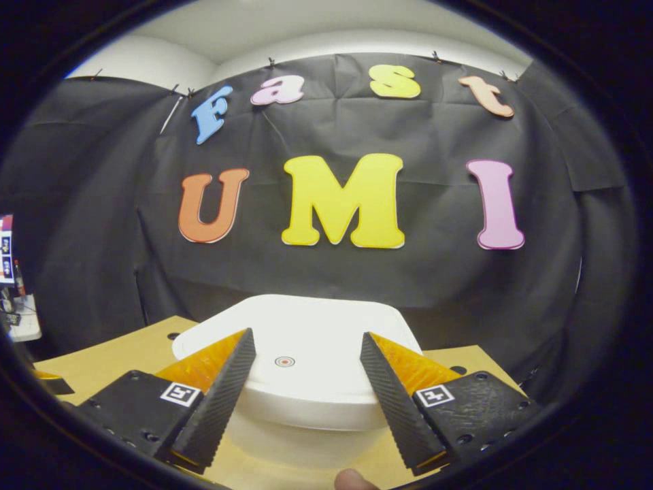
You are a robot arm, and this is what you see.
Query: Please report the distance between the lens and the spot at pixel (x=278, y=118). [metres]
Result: 0.645
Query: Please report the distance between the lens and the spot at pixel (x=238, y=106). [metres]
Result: 0.690
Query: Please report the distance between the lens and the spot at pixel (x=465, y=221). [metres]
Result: 0.503
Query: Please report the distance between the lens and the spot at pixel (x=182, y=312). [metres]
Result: 0.708
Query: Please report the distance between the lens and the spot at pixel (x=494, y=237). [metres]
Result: 0.467
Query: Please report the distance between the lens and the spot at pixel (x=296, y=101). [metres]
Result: 0.634
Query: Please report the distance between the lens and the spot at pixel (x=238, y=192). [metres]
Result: 0.664
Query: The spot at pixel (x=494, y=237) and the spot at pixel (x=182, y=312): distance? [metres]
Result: 1.141
